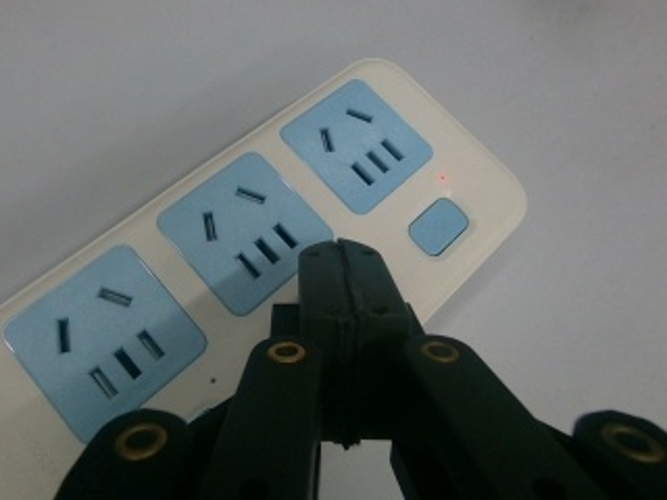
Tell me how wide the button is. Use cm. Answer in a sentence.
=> The width across the button works out to 1.1 cm.
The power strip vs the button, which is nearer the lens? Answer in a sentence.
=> Of the power strip and the button, the camera is closer to the power strip.
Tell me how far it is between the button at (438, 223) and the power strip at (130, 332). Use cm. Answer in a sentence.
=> The vector from the button at (438, 223) to the power strip at (130, 332) has a length of 8.5 cm.
